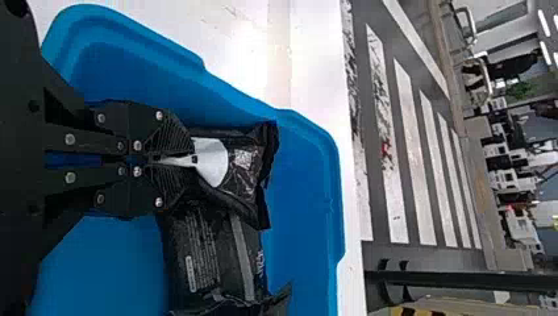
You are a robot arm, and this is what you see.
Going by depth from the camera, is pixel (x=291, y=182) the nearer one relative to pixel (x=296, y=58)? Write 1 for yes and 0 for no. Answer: 1
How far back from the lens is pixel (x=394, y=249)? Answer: 7.6 ft
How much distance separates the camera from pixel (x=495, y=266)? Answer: 16.9 ft
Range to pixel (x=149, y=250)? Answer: 0.7 ft
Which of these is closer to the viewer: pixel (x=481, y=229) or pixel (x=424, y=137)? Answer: pixel (x=424, y=137)
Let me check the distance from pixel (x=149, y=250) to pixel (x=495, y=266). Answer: 21.8 ft
